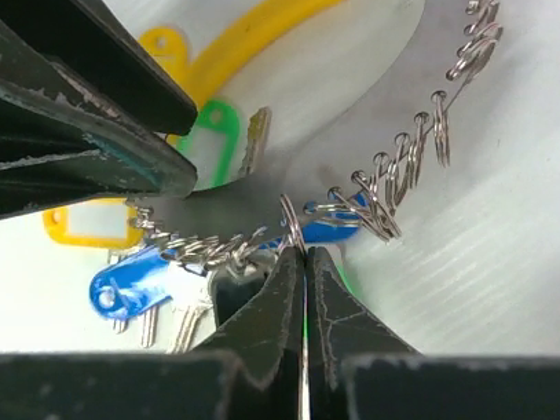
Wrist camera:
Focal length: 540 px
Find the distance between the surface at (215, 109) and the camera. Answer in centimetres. 20.8 cm
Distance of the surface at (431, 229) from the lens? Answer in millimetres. 186 mm
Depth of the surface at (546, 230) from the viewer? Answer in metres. 0.176 m
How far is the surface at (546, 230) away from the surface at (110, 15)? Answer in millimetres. 152 mm
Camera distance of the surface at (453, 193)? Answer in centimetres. 18.4 cm
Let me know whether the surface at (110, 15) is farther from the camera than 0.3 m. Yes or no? No
